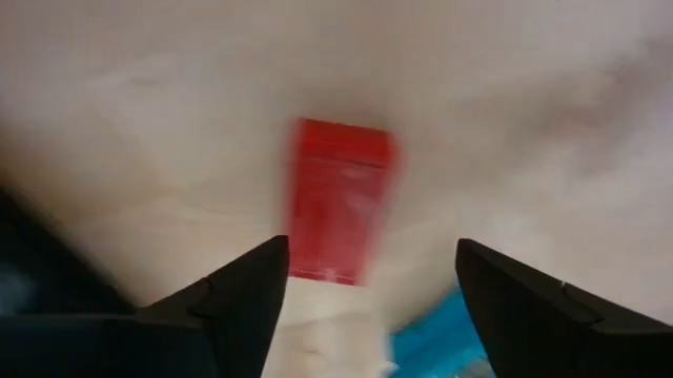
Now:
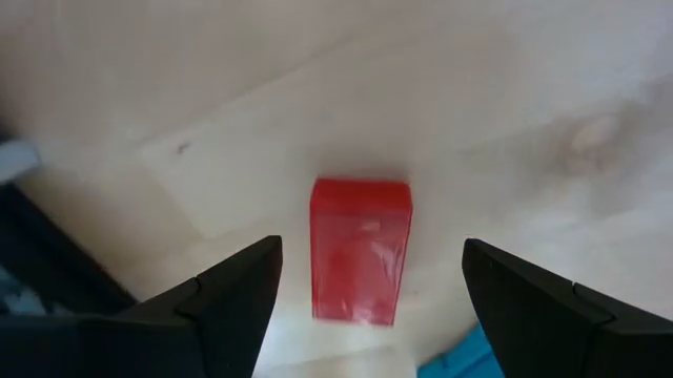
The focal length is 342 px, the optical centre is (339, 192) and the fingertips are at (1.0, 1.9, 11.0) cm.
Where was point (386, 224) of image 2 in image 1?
[369, 175]
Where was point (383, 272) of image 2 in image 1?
[360, 225]
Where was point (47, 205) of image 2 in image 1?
out of view
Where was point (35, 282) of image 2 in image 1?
out of view
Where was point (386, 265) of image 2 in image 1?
[364, 217]
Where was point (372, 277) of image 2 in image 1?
[349, 230]
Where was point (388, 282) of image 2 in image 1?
[365, 237]
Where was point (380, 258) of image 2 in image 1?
[359, 211]
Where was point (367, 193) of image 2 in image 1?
[351, 138]
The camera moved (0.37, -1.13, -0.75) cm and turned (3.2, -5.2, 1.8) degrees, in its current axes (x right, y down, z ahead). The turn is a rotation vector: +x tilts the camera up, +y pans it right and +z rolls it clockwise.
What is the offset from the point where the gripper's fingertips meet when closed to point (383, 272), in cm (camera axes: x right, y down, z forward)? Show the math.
Same point in image 1: (360, 225)
Lens distortion: small
Without the rotation = (360, 225) rotated by (-3.2, 5.2, -1.8) degrees = (393, 244)
Shift in y = 244 − 272 = -28 px
Pixels from centre = 244 − 192 = 52 px
Depth = (focal length × move down − pixels from centre × move ahead) ÷ shift = (342 × (-1.13) − 52 × (-0.75)) ÷ (-28) = (-386.46 − (-39)) ÷ (-28) = -347.46 ÷ (-28) = 12.4 cm
Right of the camera = (x − centre x) × depth ÷ focal length = (383 − 339) × 12.4 ÷ 342 = 1.6 cm
Down from the camera = (y − centre y) × depth ÷ focal length = (272 − 192) × 12.4 ÷ 342 = 2.9 cm
Offset = (right, down, depth) − fingertips = (1.6, 2.9, 12.4) − (1.0, 1.9, 11.0) = (0.6, 1.0, 1.4) cm
Between the fingers? maybe
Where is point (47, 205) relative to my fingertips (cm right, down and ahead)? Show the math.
Same point in image 1: out of view, so can't triangulate
Depth by eye ≈ 14.0 cm
Right of the camera ≈ -12.1 cm
Down from the camera ≈ 0.5 cm
Offset = (right, down, depth) − fingertips = (-12.1, 0.5, 14.0) − (1.0, 1.9, 11.0) = (-13.1, -1.4, 3.0) cm
Between the fingers? no
